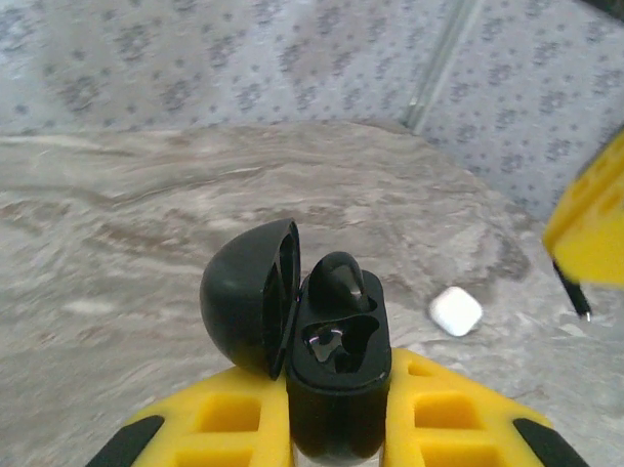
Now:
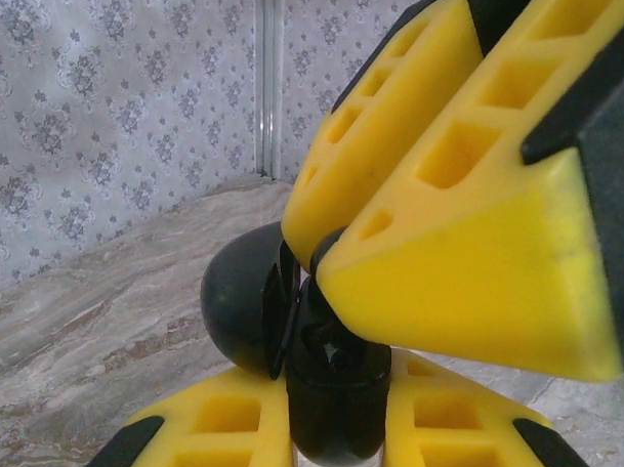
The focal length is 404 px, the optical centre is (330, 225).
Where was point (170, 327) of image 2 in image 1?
[311, 210]
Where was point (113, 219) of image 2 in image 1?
[275, 109]
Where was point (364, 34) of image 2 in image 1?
[573, 17]
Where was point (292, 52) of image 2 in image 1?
[486, 16]
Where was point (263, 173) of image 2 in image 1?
[406, 125]
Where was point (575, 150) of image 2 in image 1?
out of view
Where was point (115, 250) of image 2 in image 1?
[273, 133]
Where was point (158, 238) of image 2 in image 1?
[309, 139]
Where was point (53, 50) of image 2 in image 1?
out of view
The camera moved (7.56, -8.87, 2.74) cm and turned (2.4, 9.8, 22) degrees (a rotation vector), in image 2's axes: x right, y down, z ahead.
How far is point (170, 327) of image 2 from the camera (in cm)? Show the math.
Match in image 1: (311, 210)
Lens distortion: small
With the camera's turn undone = (311, 210) rotated by (-2.4, -9.8, -22) degrees = (241, 248)
Disparity in y = 248 − 327 = -79 px
Pixels from centre = 248 − 225 = 23 px
Depth = (focal length × move down − pixels from centre × move ahead) / disparity = (404 × (-8.87) − 23 × 2.74) / (-79) = (-3583.48 − 63.02) / (-79) = -3646.5 / (-79) = 46.2 cm
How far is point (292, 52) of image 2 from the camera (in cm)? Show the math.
Match in image 1: (486, 16)
Lens distortion: small
With the camera's turn undone = (486, 16) rotated by (-2.4, -9.8, -22) degrees = (330, 15)
Disparity in x = 330 − 292 = 38 px
Pixels from centre = 330 − 330 = 0 px
Depth = (focal length × move right − pixels from centre × move ahead) / disparity = (404 × 7.56 − 0 × 2.74) / 38 = (3054.24 − 0) / 38 = 3054.24 / 38 = 80.4 cm
